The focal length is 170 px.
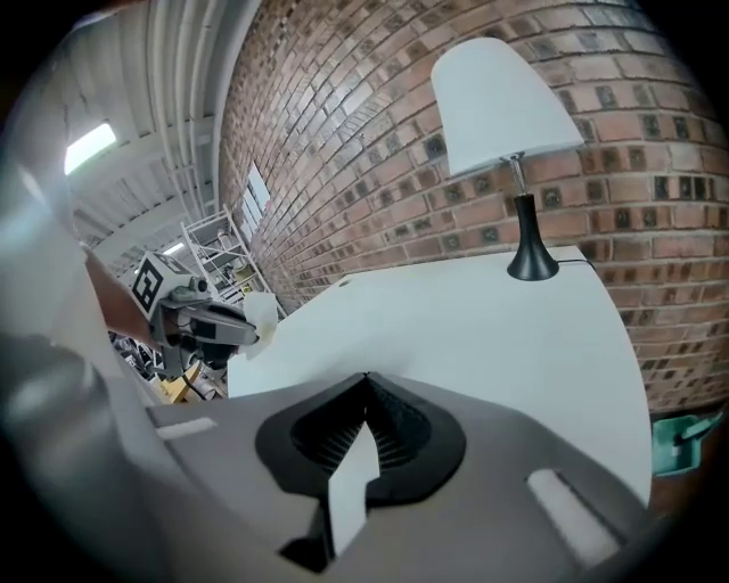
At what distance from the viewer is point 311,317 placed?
0.52 m

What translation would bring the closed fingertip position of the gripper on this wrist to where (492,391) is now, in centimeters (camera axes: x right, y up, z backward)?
(12.8, -4.5, -2.2)

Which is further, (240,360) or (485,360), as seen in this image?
(240,360)

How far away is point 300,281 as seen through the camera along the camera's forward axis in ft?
4.28

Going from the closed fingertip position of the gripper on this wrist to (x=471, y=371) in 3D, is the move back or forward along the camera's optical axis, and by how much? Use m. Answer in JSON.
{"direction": "forward", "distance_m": 0.053}

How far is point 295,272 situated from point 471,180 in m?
1.24

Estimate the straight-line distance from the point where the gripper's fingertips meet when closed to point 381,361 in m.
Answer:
0.14

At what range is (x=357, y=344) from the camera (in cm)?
29.7

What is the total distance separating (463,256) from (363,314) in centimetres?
31.0

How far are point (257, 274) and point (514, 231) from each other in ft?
8.15

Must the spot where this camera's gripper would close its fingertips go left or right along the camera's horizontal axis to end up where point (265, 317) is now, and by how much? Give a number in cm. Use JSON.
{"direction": "left", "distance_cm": 11.8}

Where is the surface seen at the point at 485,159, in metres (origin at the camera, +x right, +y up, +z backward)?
(0.142, 0.153, -0.151)

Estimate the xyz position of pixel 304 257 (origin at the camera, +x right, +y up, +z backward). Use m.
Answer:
(-0.383, 0.195, -1.035)

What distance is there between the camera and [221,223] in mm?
1854

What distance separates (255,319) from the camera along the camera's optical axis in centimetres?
19.4

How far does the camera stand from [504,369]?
0.14 meters

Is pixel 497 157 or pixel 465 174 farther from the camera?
pixel 465 174

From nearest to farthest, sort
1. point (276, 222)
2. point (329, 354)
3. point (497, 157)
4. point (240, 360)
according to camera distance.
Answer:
1. point (497, 157)
2. point (329, 354)
3. point (240, 360)
4. point (276, 222)

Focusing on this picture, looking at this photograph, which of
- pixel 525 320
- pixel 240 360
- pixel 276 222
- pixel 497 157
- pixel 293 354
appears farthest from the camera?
pixel 276 222

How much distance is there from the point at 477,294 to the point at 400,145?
1.349 feet

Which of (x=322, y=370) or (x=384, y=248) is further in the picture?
(x=384, y=248)

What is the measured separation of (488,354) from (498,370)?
25mm

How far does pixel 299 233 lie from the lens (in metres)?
0.93

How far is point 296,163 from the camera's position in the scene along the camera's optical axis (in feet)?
2.08

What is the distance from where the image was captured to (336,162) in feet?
1.69

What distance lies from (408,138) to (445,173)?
0.13 m

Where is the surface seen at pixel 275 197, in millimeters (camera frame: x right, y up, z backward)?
(-550, 555, -901)
